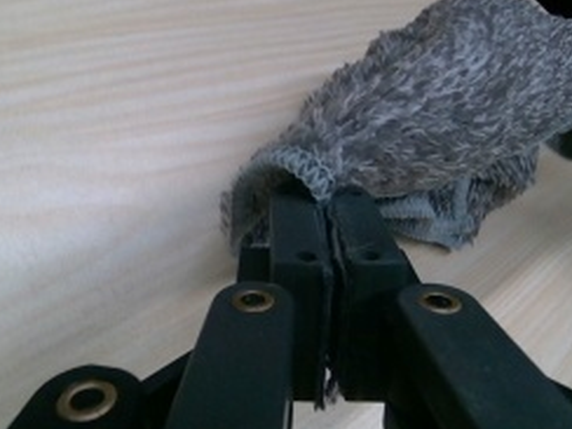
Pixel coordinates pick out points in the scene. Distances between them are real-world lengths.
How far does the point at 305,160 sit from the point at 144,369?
3.01 inches

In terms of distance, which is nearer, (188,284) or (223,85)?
(188,284)

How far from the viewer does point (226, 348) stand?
6.5 cm

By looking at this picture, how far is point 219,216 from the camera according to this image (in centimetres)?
18.6

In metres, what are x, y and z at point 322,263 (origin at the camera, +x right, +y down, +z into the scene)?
(0.006, 0.008, 0.084)

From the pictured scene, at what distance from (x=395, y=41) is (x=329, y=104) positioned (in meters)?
0.043

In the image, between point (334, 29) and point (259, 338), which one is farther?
point (334, 29)

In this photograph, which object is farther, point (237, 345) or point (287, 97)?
point (287, 97)

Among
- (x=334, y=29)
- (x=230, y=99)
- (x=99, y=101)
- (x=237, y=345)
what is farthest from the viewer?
(x=334, y=29)

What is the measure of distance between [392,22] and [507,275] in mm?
185

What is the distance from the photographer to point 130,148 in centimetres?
18.4

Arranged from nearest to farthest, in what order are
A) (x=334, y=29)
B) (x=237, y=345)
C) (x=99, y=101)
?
(x=237, y=345), (x=99, y=101), (x=334, y=29)

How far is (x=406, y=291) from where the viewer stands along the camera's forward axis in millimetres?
77

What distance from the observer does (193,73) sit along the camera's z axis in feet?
0.722

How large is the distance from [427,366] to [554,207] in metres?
0.277

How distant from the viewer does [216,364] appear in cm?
6.2

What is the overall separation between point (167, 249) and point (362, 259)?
99mm

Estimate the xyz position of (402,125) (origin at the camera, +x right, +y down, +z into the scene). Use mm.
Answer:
(35, -27, 154)

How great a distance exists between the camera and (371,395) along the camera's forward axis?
85 millimetres

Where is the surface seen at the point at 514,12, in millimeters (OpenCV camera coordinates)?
(83, -73, 184)

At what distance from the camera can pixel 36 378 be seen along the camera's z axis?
131mm

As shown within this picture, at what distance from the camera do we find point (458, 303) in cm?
7.5

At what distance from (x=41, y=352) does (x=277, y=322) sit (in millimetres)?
94
